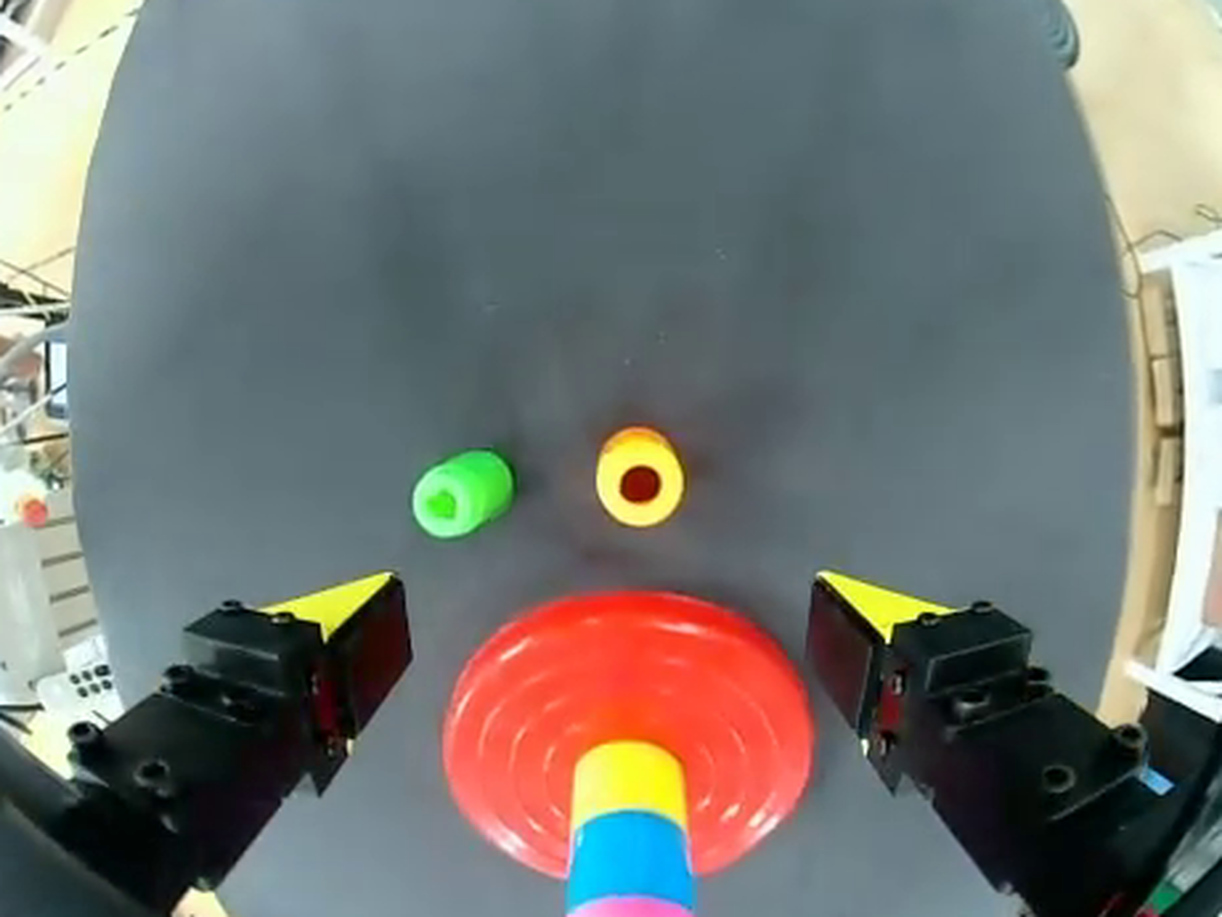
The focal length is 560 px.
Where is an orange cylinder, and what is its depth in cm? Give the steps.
Position in the image: (640, 473)
Edge pixels: (597, 477), (682, 477)
Apparent span = 682 - 597 = 85 px
Actual span ~ 2.7 cm
Distance from the camera = focal length * actual span / apparent span = 560 * 2.7 / 85 = 17.8 cm
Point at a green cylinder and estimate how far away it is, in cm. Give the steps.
Position in the image: (462, 491)
Edge pixels: (445, 463), (481, 525)
Apparent span = sqrt((481 - 445)**2 + (525 - 463)**2) = 72 px
Actual span ~ 2.4 cm
Distance from the camera = focal length * actual span / apparent span = 560 * 2.4 / 72 = 18.7 cm
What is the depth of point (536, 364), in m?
0.229
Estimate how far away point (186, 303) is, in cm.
23.4
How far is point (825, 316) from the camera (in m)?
0.228
